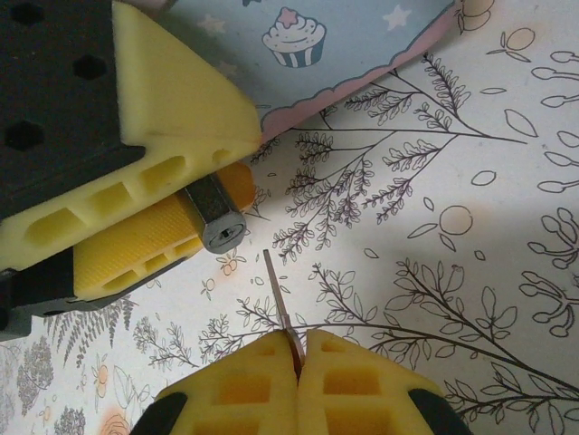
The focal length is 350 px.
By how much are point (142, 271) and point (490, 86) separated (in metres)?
0.119

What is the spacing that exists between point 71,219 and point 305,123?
99 millimetres

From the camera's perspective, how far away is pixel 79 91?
6.2 centimetres

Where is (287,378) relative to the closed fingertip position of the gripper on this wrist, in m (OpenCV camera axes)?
(-0.002, -0.004, -0.025)

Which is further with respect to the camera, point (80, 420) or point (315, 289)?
point (80, 420)

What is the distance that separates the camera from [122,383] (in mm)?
191

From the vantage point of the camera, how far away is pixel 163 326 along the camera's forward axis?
17.8 centimetres

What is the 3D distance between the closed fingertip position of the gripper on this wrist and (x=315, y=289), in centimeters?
3.5

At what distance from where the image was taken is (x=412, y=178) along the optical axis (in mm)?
112

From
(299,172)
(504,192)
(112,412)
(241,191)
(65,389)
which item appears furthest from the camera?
(65,389)

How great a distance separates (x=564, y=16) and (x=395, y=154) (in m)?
0.056

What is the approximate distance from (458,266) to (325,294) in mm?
45

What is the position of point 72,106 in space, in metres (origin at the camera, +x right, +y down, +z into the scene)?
(-0.038, -0.019, 0.060)

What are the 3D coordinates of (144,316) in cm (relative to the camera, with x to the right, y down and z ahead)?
(-8.0, 5.4, 19.1)

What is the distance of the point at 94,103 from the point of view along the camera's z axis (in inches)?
2.41

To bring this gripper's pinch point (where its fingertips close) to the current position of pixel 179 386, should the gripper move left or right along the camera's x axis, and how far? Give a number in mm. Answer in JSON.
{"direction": "left", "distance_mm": 23}

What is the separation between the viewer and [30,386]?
27.1 cm

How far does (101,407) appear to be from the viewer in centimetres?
19.9

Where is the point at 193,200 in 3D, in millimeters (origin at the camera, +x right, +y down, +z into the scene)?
(-24, -4, 84)

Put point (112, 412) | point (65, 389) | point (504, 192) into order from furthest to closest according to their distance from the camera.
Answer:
point (65, 389) > point (112, 412) > point (504, 192)

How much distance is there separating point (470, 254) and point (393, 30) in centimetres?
6.6

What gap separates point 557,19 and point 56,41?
0.398 ft

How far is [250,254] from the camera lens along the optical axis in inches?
5.91

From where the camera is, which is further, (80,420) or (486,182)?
(80,420)

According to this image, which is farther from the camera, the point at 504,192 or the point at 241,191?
the point at 241,191

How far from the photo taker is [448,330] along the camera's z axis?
3.78 inches

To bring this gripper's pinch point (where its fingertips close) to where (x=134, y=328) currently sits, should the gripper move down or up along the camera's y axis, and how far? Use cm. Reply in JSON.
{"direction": "down", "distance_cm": 2.6}
